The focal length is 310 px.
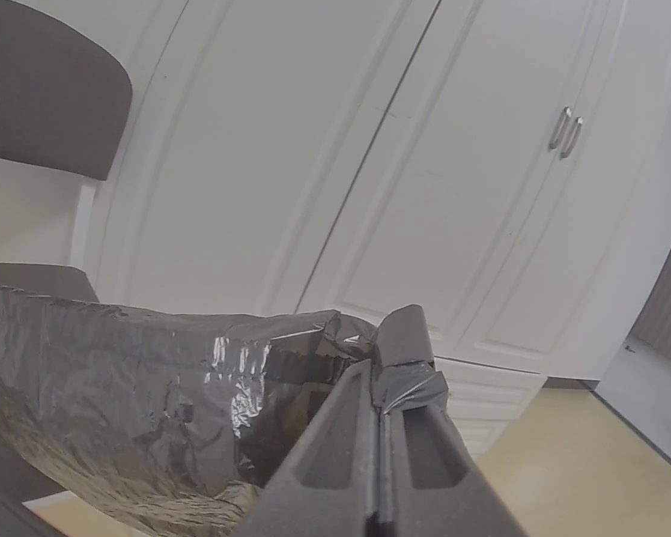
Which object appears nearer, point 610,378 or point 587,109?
point 587,109

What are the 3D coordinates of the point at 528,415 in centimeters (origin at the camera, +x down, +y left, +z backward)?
(81.3, -97.3, -140.1)

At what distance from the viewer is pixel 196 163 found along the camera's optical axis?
0.499m

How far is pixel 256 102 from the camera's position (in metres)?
0.467

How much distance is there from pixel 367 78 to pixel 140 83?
395 millimetres

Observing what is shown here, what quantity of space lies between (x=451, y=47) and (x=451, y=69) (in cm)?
4.4

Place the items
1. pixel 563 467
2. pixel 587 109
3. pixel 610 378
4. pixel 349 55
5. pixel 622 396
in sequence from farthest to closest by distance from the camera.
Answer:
pixel 610 378, pixel 622 396, pixel 563 467, pixel 587 109, pixel 349 55

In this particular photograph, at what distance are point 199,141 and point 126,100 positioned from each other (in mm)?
142

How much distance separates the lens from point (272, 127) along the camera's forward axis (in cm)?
48.6

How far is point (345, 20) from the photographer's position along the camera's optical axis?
0.420m

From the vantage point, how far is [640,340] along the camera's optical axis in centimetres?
457.9

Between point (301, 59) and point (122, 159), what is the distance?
36.2cm

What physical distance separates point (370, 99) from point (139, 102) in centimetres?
40.6

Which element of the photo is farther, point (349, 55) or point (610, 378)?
point (610, 378)

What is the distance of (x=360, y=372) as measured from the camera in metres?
0.087

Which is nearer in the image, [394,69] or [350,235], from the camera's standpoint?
[394,69]

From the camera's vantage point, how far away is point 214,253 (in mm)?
567

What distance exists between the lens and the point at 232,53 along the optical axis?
1.404 feet

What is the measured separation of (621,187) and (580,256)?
232 mm

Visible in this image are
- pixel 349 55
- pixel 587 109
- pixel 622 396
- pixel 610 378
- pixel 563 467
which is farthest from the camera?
pixel 610 378

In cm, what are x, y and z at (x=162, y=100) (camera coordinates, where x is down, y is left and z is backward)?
(-27.0, 30.3, -44.7)

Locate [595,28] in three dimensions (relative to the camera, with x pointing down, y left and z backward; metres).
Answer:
(-0.544, -0.607, -0.434)

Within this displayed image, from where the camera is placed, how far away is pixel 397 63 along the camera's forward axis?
18.04 inches
